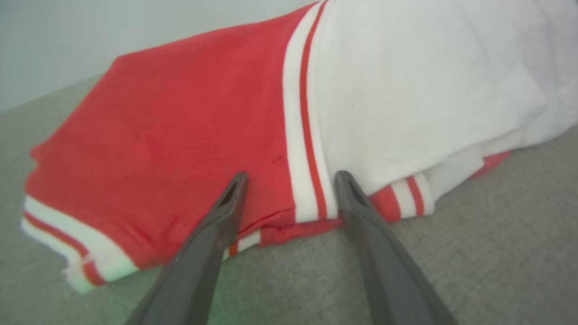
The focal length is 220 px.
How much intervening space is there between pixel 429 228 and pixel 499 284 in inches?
1.29

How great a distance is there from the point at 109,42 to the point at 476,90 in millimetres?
449

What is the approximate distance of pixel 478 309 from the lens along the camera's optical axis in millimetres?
78

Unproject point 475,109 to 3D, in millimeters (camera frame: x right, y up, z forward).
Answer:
(89, 30, 101)

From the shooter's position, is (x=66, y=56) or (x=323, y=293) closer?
(x=323, y=293)

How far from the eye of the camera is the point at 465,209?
0.098 meters

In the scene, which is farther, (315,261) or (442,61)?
(442,61)

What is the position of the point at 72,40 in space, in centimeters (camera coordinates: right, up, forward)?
(-31.3, 19.1, 29.1)

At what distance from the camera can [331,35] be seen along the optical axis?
0.389ft

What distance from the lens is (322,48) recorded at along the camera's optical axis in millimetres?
118

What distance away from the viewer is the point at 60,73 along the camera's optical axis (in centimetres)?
30.3

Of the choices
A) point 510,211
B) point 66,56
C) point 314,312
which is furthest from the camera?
point 66,56

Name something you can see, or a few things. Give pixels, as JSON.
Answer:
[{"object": "garment", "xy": [180, 118]}]

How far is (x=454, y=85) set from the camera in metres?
0.105

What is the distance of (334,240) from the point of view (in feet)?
0.304

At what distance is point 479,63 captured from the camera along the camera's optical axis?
0.106 meters

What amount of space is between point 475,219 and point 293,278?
86 millimetres

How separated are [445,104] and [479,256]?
0.070 metres
